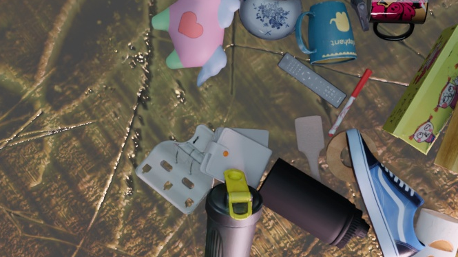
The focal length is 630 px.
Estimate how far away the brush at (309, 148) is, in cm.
115.4
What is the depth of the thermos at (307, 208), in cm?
111.6
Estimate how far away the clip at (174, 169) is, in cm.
113.5
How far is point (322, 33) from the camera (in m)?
1.068
